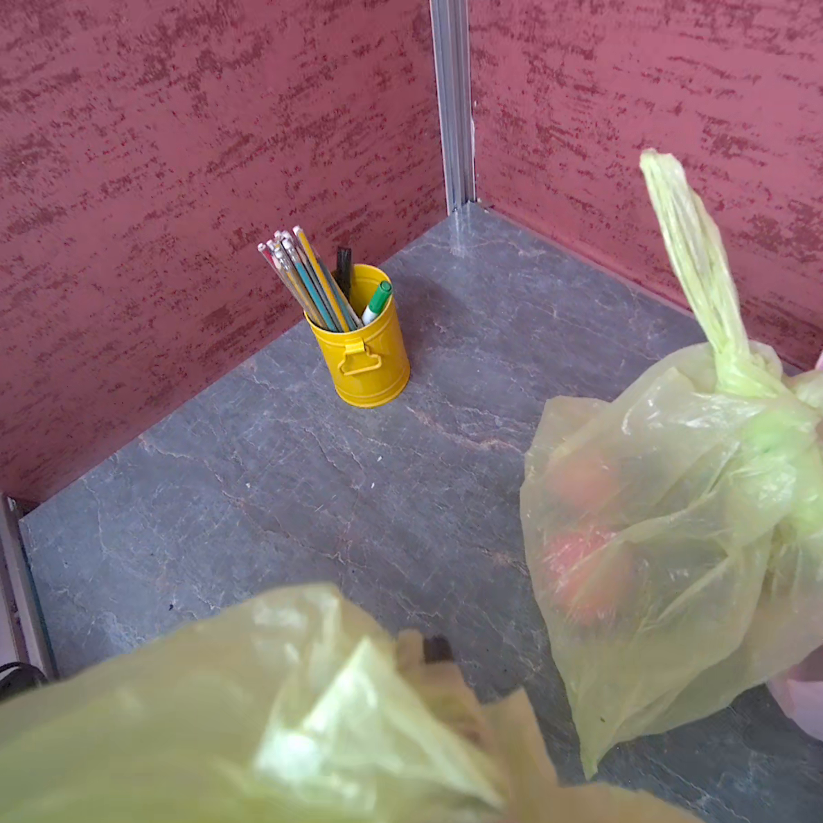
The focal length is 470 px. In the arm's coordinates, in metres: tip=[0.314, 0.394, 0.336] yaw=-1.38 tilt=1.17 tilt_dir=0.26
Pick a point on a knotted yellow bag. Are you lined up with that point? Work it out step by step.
Knotted yellow bag: at (691, 538)
Spot straight below the gripper: (488, 784)
Gap right in the picture ≈ 0.130 m
Gap up in the picture ≈ 0.095 m
Picture right, in the arm's axes = (cos(yaw), sin(yaw)) = (cos(-1.38), sin(-1.38)) = (0.190, -0.982)
Picture up, in the arm's axes = (-sin(yaw), cos(yaw)) = (0.982, 0.190)
Move = gap right × picture right + gap up × picture up = 0.130 × (0.190, -0.982) + 0.095 × (0.982, 0.190) = (0.118, -0.110) m
New position = tip + move = (0.314, 0.394) + (0.118, -0.110) = (0.432, 0.284) m
Distance to move = √(0.118² + (-0.110)²) = 0.161 m
Lined up (within 0.02 m)? 0.161 ≥ 0.02, so no
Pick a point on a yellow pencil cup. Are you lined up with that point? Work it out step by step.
Yellow pencil cup: at (362, 344)
Spot straight below the gripper: (488, 784)
Gap right in the picture ≈ -0.085 m
Gap up in the picture ≈ 0.310 m
Picture right, in the arm's axes = (cos(yaw), sin(yaw)) = (cos(-1.38), sin(-1.38)) = (0.190, -0.982)
Picture up, in the arm's axes = (-sin(yaw), cos(yaw)) = (0.982, 0.190)
Move = gap right × picture right + gap up × picture up = -0.085 × (0.190, -0.982) + 0.310 × (0.982, 0.190) = (0.288, 0.142) m
New position = tip + move = (0.314, 0.394) + (0.288, 0.142) = (0.602, 0.536) m
Distance to move = √(0.288² + 0.142²) = 0.321 m
Lined up (within 0.02 m)? 0.321 ≥ 0.02, so no
